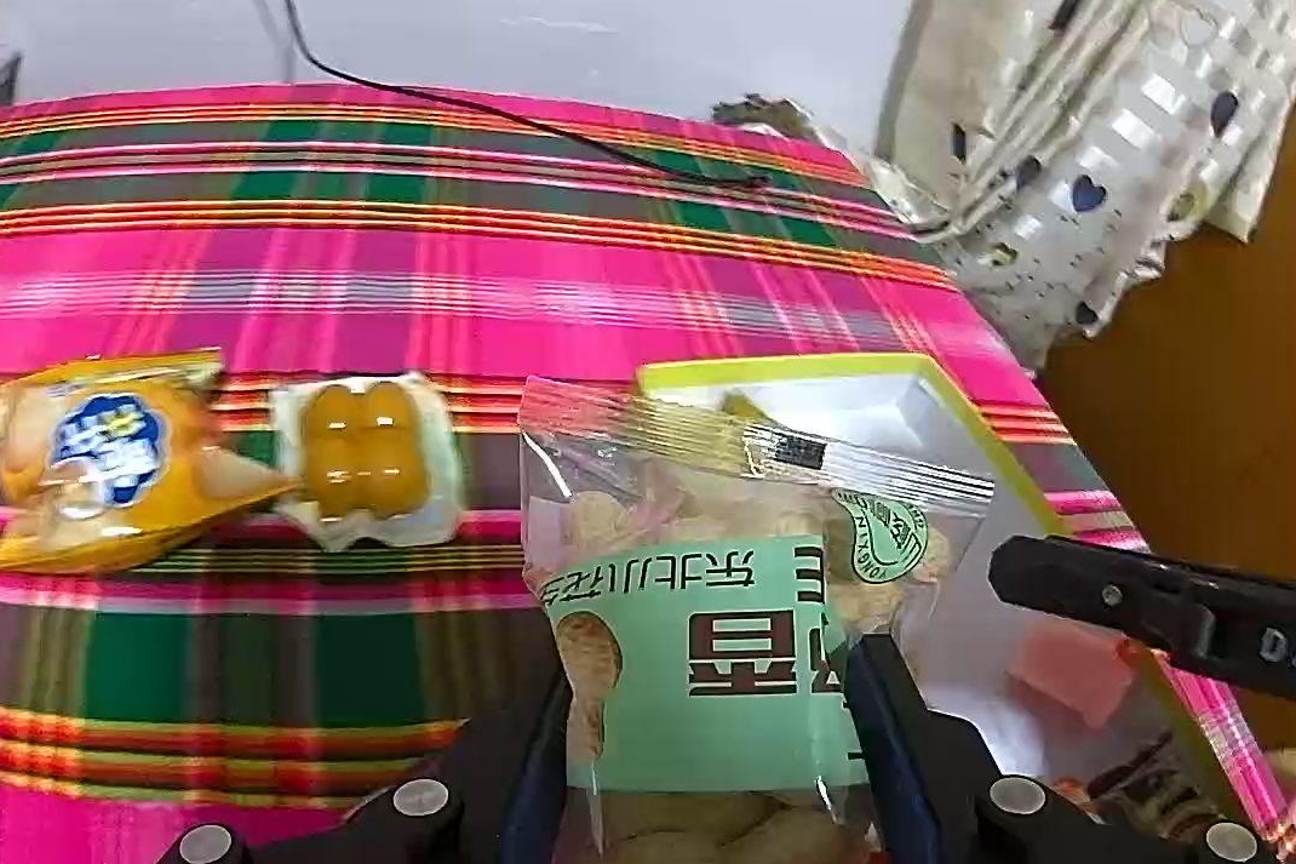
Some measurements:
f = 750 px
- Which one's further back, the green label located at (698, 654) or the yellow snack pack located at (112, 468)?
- The yellow snack pack.
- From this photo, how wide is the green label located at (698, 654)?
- 3.6 centimetres.
